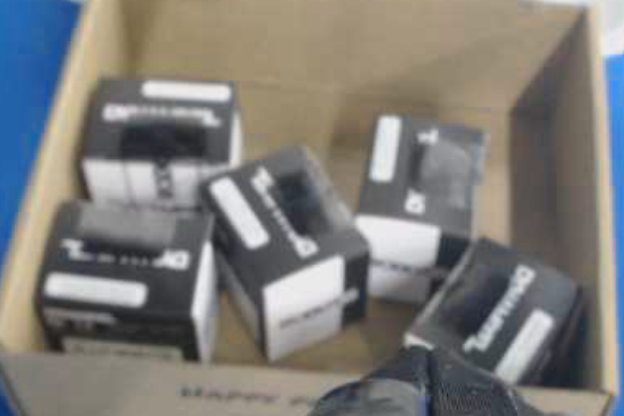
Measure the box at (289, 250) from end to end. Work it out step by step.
True span ~ 7.8 cm
Edges: (249, 165), (330, 335)
Span in pixels = sqrt((330 - 249)**2 + (335 - 165)**2) = 188 px
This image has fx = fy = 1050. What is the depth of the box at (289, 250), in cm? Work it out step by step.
Distance from the camera = focal length * true span / span in pixels = 1050 * 7.8 / 188 = 43.6 cm
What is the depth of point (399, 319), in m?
0.459
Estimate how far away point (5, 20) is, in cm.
52.0
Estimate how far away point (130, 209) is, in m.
0.401
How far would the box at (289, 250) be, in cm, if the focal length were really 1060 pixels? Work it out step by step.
Distance from the camera = focal length * true span / span in pixels = 1060 * 7.8 / 188 = 44.0 cm
